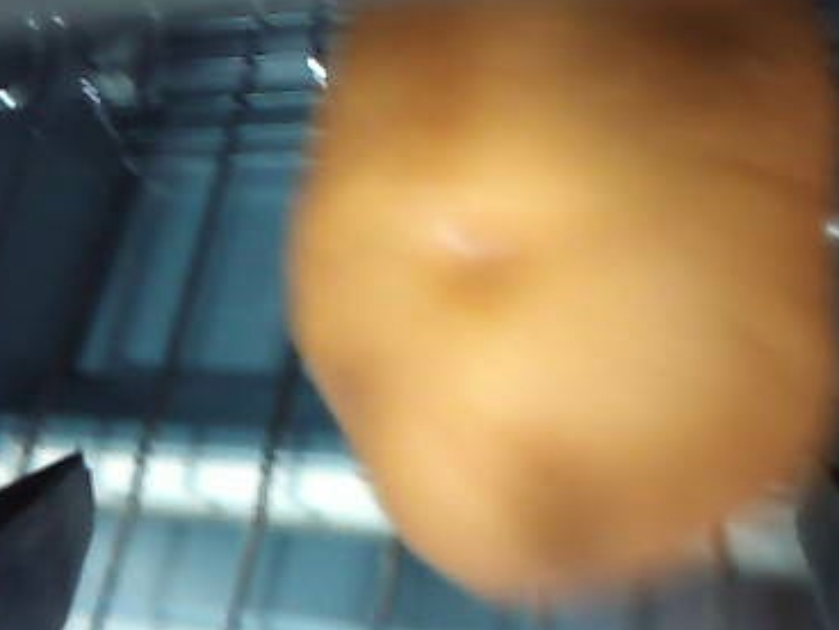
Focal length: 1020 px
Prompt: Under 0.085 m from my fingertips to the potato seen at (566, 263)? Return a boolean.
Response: True

